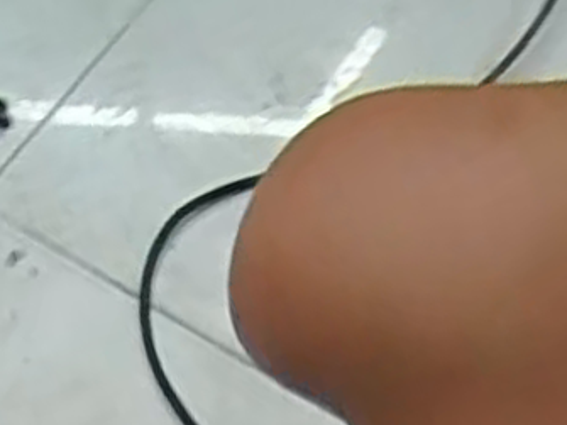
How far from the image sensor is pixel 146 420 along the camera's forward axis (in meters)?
0.72

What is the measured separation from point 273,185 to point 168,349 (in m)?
0.35

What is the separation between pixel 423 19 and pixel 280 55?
11.1cm

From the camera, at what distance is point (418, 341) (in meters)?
0.37

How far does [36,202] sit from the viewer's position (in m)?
0.79

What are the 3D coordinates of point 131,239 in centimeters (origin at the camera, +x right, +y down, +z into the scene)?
(-10.1, 1.8, 79.4)

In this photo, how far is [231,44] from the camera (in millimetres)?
871

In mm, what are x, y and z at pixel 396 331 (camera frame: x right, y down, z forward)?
(34, 36, 375)

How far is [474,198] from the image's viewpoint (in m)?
0.39

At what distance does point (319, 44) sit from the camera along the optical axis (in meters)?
0.88

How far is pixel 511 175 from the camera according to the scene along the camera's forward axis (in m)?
0.40

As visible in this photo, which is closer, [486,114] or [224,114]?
[486,114]

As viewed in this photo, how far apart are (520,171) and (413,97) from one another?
0.164ft

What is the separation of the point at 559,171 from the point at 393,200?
0.05 m

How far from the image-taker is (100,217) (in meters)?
0.80

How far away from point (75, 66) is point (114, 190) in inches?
4.68

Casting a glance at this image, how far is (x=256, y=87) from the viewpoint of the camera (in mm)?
864

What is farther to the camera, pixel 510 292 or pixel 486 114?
pixel 486 114

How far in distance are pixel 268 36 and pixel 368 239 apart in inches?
19.85

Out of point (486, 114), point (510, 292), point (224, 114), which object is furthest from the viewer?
point (224, 114)

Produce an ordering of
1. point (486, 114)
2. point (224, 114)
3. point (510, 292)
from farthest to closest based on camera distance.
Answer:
point (224, 114), point (486, 114), point (510, 292)

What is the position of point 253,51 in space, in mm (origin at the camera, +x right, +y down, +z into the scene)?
(-22, -116, 868)
